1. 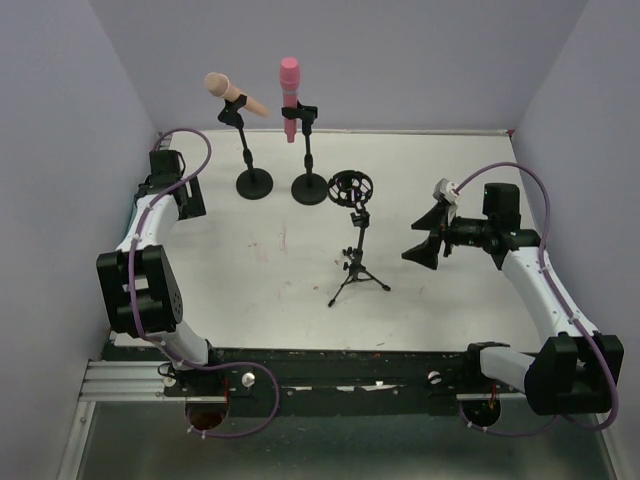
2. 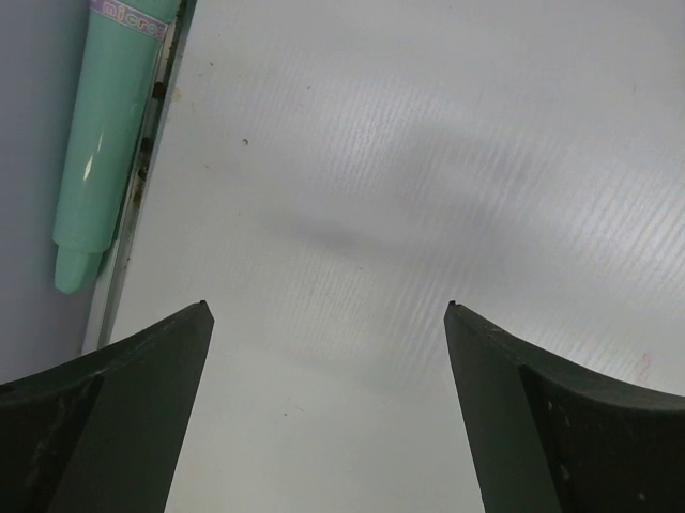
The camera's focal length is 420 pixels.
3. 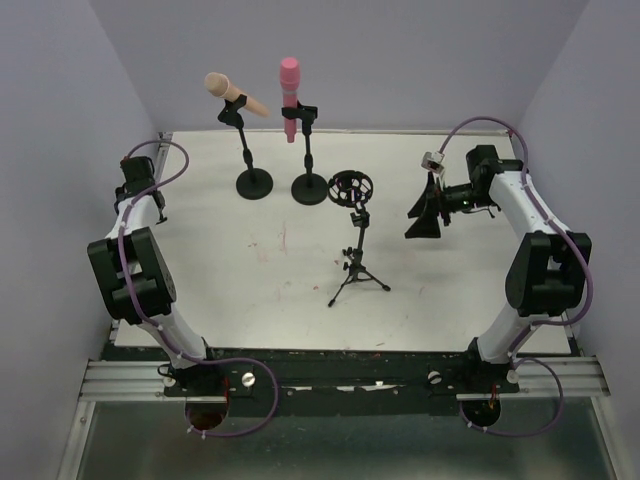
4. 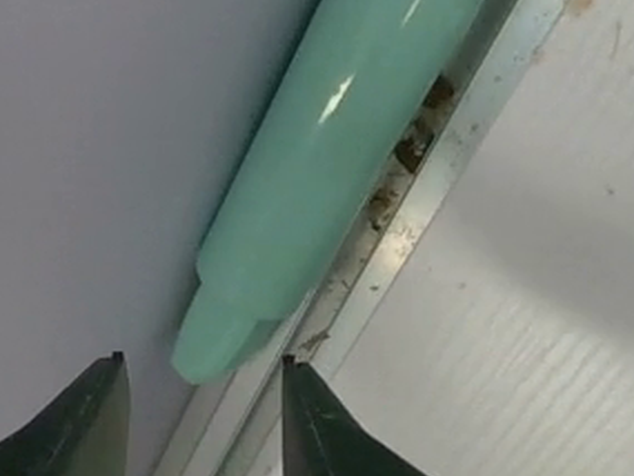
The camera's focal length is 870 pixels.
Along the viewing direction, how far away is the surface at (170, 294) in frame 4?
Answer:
0.245 metres
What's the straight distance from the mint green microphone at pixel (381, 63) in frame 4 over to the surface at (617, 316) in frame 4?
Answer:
0.079 metres
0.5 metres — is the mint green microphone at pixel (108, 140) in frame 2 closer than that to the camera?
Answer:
Yes
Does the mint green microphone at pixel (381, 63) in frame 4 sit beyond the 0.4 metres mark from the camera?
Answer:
No
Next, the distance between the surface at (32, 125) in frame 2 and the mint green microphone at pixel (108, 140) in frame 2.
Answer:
0.034 metres
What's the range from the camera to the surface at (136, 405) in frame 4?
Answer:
0.269 metres
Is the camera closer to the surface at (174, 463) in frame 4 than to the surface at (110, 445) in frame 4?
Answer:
No
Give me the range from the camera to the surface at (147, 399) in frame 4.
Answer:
0.273 metres
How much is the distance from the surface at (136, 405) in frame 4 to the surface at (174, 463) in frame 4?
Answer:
0.034 metres
